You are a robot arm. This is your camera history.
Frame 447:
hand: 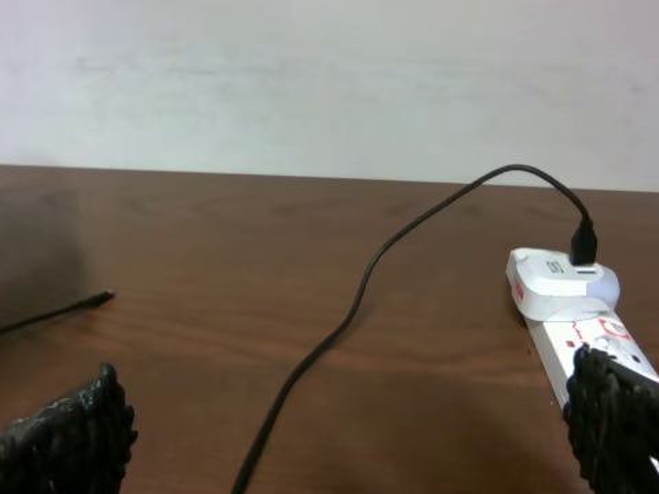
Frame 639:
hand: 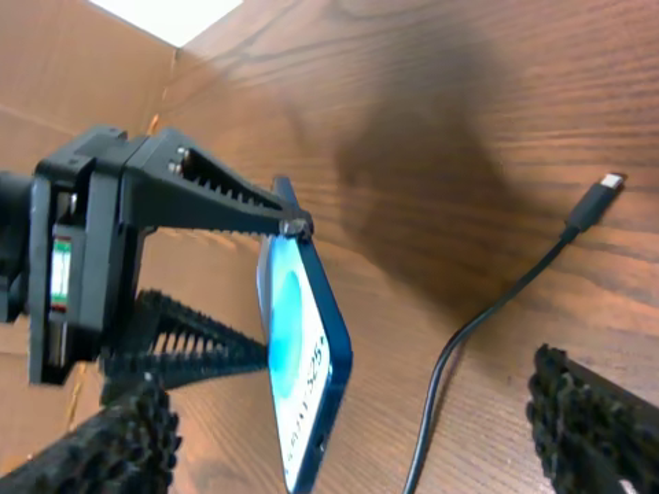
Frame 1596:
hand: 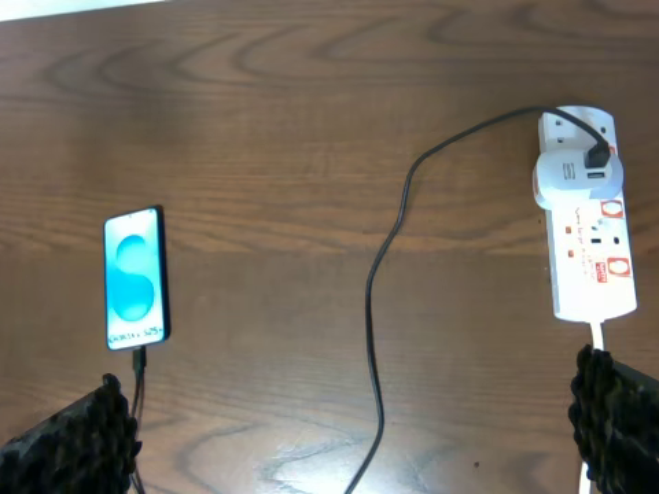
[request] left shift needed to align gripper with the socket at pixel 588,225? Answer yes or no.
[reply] no
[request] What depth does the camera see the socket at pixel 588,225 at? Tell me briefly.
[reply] Close to 403 millimeters.
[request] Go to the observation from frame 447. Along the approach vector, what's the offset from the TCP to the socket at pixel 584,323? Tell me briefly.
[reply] Roughly 197 millimeters ahead of the tips.
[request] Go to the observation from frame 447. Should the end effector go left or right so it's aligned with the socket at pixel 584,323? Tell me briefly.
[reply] It's right for the socket at pixel 584,323.
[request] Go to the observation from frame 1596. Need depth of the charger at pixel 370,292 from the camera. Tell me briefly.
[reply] Roughly 456 millimeters from the viewpoint.
